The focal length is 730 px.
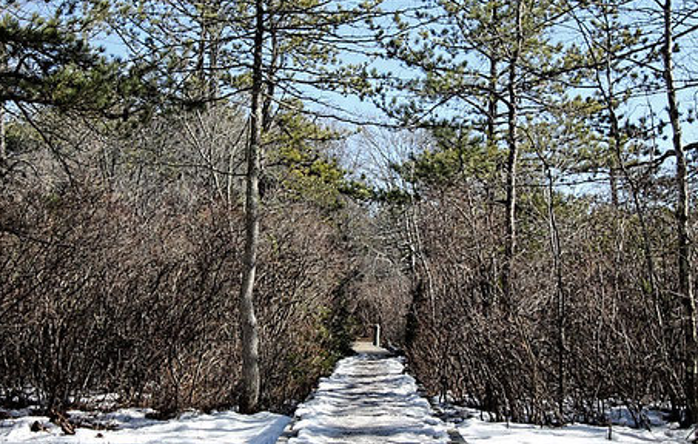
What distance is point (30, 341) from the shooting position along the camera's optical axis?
7841 millimetres

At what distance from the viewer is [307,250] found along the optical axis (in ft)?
42.4

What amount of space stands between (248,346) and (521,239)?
4978 mm

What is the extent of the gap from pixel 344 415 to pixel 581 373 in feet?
9.18

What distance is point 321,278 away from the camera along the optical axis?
14667 millimetres

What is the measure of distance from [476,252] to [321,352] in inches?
277

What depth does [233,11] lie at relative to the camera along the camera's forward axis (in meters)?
9.54

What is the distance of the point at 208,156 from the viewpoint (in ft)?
56.1

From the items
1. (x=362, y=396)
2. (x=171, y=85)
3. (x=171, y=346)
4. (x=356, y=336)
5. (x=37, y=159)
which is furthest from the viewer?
(x=356, y=336)

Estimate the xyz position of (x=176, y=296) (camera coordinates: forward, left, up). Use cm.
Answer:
(886, 206, -90)

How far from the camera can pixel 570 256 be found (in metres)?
8.73

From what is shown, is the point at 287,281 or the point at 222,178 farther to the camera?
the point at 222,178

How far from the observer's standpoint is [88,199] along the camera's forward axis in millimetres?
8062

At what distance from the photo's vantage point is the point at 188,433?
277 inches

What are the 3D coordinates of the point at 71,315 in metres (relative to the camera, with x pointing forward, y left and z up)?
(7.87, 2.92, -0.98)

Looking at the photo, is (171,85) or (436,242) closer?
(171,85)

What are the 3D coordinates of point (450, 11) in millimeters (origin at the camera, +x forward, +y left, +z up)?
(11553, -1643, 3384)

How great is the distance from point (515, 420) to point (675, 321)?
6.62 feet

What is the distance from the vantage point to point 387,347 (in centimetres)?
2799

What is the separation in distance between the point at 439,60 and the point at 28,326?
696 cm

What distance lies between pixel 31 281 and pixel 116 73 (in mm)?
2589

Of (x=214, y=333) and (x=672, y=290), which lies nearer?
(x=672, y=290)

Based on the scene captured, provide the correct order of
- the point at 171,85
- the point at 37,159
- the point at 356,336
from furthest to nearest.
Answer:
the point at 356,336 > the point at 37,159 > the point at 171,85
